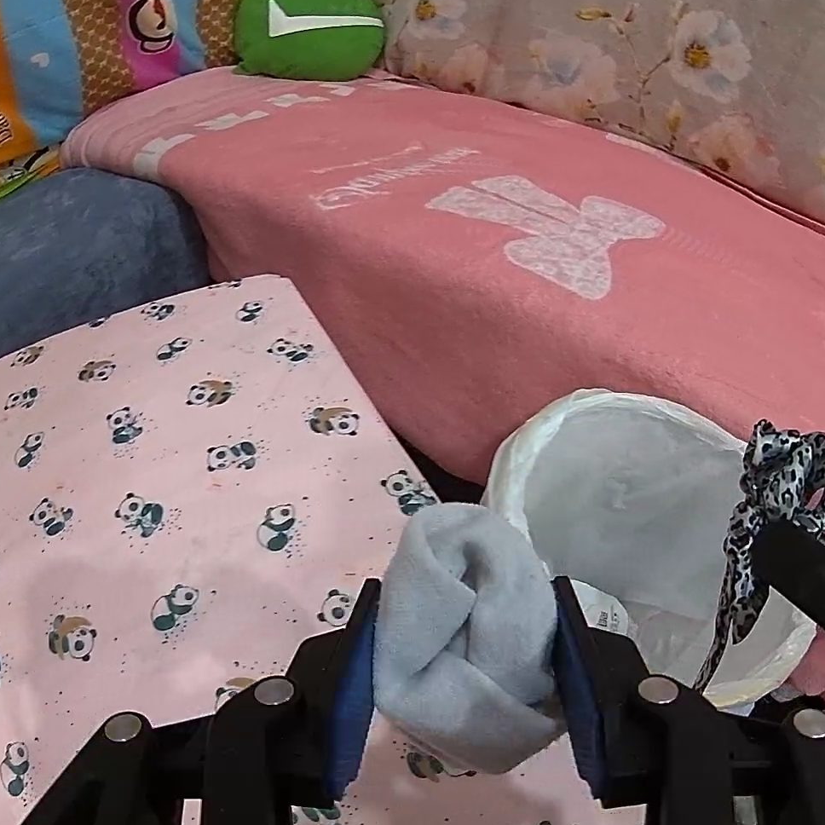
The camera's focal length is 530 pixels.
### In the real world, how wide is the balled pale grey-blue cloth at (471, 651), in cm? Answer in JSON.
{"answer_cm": 3.5}

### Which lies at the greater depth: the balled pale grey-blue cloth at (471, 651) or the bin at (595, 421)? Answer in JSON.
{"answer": "bin"}

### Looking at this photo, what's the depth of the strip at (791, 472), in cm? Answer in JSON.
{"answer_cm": 13.2}

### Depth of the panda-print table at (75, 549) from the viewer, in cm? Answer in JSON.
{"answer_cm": 25.2}

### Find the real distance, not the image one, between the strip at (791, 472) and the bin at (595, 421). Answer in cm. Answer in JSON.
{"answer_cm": 27.0}

